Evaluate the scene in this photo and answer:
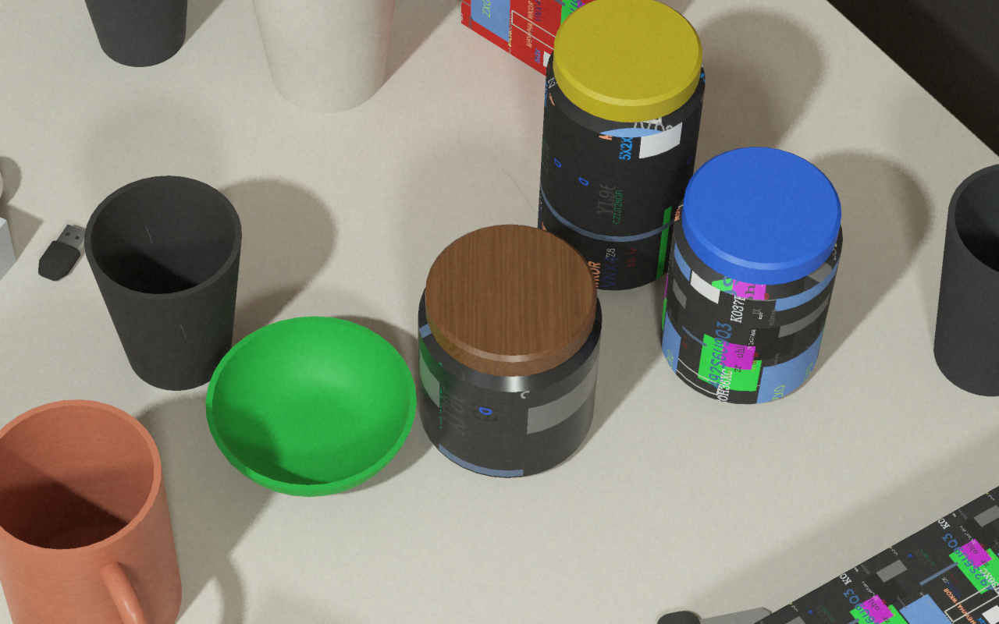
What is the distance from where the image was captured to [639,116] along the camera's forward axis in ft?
3.535

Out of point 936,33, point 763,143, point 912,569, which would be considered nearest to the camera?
point 912,569

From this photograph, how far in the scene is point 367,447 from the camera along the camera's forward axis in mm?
1121

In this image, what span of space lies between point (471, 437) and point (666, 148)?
0.158 m

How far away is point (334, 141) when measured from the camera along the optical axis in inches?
48.67

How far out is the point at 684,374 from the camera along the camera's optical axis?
1140 mm

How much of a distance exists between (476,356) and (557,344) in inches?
1.40

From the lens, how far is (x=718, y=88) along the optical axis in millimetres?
1263

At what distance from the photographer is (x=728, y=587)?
108.7cm

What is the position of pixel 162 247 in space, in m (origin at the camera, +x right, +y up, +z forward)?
(-0.158, 0.030, 1.137)

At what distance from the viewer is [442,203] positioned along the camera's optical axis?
1.214 m

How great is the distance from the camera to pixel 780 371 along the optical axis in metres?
1.122

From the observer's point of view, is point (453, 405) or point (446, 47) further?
point (446, 47)

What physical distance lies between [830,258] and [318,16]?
28.0cm

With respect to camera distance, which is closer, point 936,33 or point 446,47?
point 446,47

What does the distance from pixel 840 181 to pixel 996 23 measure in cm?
28.8

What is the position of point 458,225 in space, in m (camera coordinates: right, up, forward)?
(-0.020, 0.043, 1.206)

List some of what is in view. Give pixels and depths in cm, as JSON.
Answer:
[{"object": "jar", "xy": [751, 274], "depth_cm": 106.3}]
